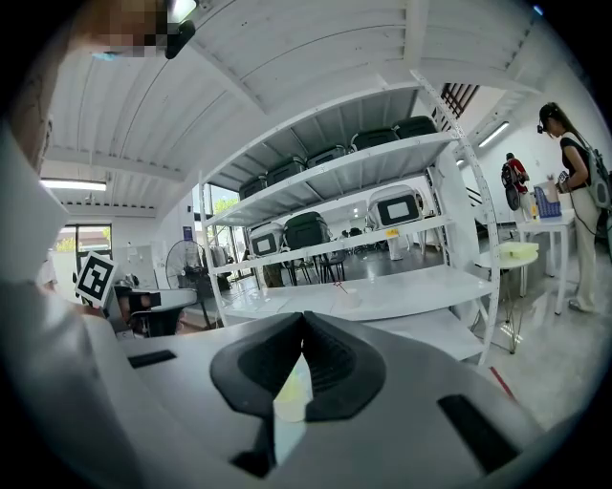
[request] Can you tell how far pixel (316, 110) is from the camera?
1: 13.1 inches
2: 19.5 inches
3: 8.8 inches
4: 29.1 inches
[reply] 4
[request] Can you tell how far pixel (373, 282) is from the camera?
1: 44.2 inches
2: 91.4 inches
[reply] 1
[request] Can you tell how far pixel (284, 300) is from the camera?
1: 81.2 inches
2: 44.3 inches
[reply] 2
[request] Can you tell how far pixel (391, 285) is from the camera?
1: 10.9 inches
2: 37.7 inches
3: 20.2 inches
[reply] 2
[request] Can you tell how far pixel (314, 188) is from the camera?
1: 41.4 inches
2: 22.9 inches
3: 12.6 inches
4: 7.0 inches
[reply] 1
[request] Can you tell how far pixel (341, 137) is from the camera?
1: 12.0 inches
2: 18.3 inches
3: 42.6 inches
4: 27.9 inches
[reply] 3
